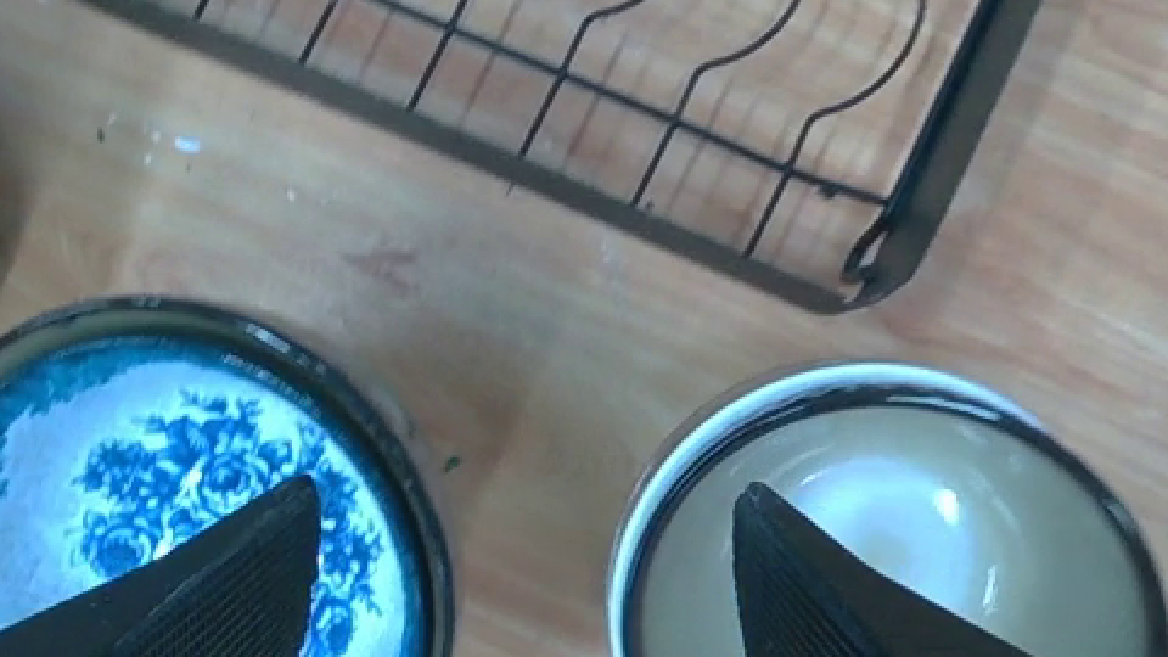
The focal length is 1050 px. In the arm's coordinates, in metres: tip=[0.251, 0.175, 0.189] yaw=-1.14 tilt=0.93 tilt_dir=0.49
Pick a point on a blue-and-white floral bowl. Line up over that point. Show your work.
Blue-and-white floral bowl: pixel (125, 419)
Going straight down, the gripper lands at: (586, 461)
Error right in the image ~ -0.109 m
Error up in the image ~ 0.012 m
Image right, in the arm's axes = (cos(yaw), sin(yaw)) = (cos(-1.14), sin(-1.14)) = (0.418, -0.909)
Image up, in the arm's axes = (-sin(yaw), cos(yaw)) = (0.909, 0.418)
Move = error right * image right + error up * image up = -0.109 * (0.418, -0.909) + 0.012 * (0.909, 0.418) = (-0.035, 0.104) m
Goal = tip + move = (0.251, 0.175) + (-0.035, 0.104) = (0.216, 0.279) m
Length of the move = sqrt((-0.035)**2 + 0.104**2) = 0.110 m
Lined up already (within 0.02 m)? 0.110 >= 0.02, so no
